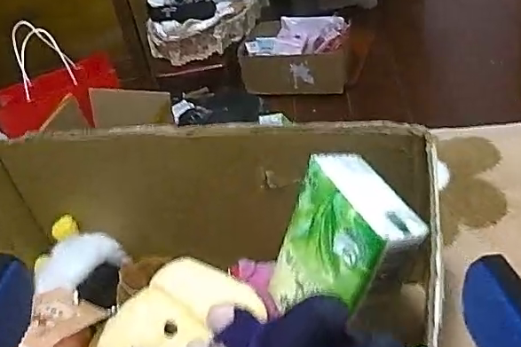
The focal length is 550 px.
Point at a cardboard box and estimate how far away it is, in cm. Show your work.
Location: (262, 72)
Endpoints: (241, 72), (349, 65)
Span in pixels = sqrt((349 - 241)^2 + (72 - 65)^2) = 108 px
Real span ≈ 23.9 cm
Depth = focal length * real span / span in pixels = 550 * 23.9 / 108 = 121.7 cm
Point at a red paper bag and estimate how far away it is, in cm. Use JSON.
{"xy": [26, 104], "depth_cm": 88.0}
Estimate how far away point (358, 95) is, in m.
1.260
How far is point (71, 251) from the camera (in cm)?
28.5
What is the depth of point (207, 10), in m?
1.227
